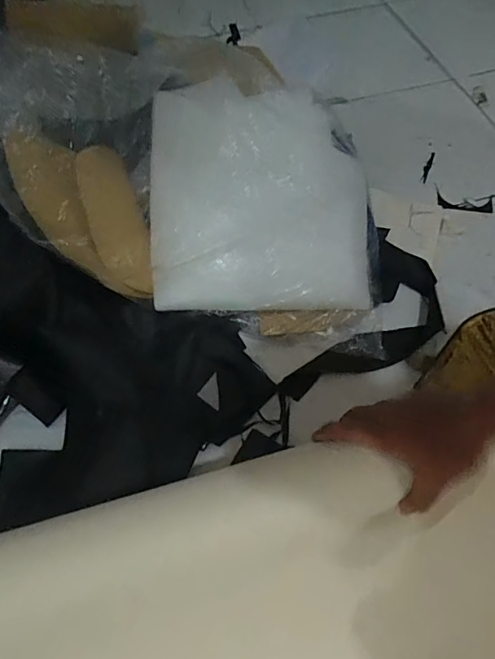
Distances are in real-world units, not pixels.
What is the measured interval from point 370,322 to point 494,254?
11.81 inches

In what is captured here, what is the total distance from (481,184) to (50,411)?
1062 millimetres

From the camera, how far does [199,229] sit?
674 mm

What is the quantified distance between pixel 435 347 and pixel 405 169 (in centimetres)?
54.2

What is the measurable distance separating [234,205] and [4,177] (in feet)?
1.084

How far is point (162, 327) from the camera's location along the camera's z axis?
2.464 feet

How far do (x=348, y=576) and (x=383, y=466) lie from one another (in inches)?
6.87

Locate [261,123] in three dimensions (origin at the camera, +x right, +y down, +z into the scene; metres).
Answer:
(0.022, -0.312, 0.694)

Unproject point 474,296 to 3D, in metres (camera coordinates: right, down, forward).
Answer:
(0.408, -0.059, 0.826)

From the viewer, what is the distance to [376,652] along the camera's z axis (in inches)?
21.99

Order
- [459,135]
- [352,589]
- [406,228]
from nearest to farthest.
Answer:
[352,589]
[406,228]
[459,135]

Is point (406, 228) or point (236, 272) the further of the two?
point (406, 228)

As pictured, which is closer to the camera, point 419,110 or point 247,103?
point 247,103

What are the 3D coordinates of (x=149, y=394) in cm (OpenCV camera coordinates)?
(-14.9, 9.9, 69.5)

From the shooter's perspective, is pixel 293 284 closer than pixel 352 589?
No

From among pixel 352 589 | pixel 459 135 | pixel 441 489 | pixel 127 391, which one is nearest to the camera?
pixel 441 489

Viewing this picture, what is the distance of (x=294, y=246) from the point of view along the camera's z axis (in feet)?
2.335

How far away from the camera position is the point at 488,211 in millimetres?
931

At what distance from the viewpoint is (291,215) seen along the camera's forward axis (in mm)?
705

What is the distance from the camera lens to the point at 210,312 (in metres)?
0.750

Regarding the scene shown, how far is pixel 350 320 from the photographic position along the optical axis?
783 mm

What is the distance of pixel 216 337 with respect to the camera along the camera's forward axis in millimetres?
779

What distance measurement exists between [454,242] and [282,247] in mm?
393
